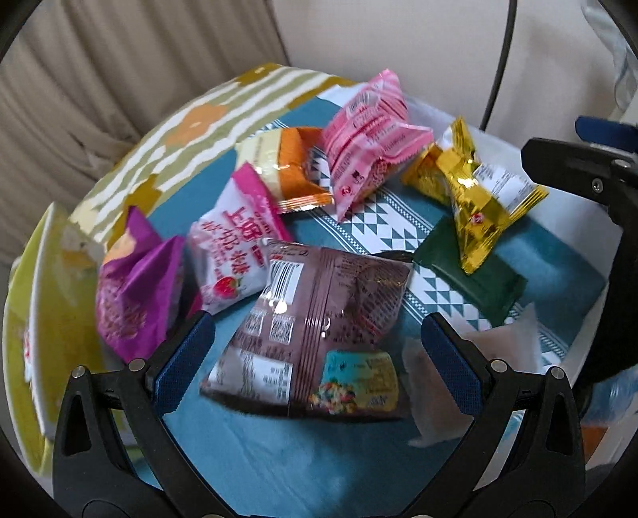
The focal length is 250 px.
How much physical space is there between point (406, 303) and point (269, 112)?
0.782 m

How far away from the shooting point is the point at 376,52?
648 mm

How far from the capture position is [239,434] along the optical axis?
0.149 m

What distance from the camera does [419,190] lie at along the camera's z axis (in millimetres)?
220

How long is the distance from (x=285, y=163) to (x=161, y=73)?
3.923 ft

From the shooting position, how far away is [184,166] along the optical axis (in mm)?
700

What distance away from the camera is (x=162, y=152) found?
804 millimetres

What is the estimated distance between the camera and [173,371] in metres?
0.066

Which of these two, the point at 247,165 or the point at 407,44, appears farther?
the point at 407,44

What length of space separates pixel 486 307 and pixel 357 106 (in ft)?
0.681

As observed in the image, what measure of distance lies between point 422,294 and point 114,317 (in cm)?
24.5

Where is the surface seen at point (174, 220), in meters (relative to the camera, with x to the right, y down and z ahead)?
(-0.189, -0.033, 0.283)

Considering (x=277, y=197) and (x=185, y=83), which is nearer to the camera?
(x=277, y=197)

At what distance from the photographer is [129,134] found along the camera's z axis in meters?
0.839

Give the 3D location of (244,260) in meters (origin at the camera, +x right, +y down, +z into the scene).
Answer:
(-0.057, 0.011, 0.182)

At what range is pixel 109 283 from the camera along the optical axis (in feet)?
0.476

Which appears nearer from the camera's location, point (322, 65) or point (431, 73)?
point (431, 73)
